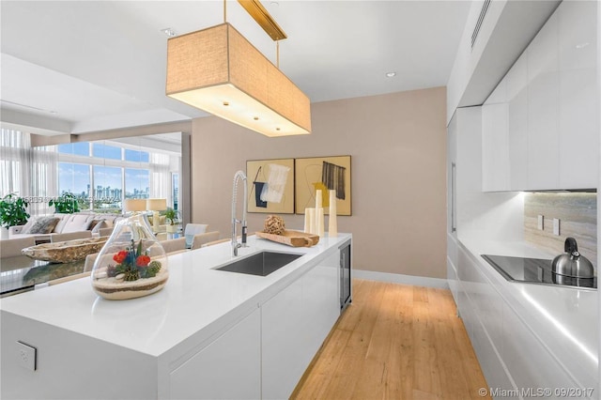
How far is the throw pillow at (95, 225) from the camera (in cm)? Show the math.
Opposite edges: (88, 224), (104, 224)
Real span ≈ 33.8 cm
Span in the image = 104 - 88 = 16 px
Focal length ≈ 280 px
Distance = focal length · real span / span in the image = 280 · 33.8 / 16 = 591.5 cm
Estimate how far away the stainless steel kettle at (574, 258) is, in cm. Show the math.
Opposite edges: (551, 267), (593, 267)
Real span ≈ 22.9 cm
Span in the image = 593 - 551 = 42 px
Distance = focal length · real span / span in the image = 280 · 22.9 / 42 = 152.7 cm
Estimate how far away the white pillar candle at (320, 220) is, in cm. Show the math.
Opposite edges: (319, 207), (320, 237)
Real span ≈ 30.2 cm
Span in the image = √((320 - 319)² + (237 - 207)²) = 30 px
Distance = focal length · real span / span in the image = 280 · 30.2 / 30 = 281.9 cm
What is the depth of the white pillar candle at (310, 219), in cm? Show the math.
Opposite edges: (309, 207), (309, 233)
Real span ≈ 26.7 cm
Span in the image = 233 - 207 = 26 px
Distance = focal length · real span / span in the image = 280 · 26.7 / 26 = 287.5 cm
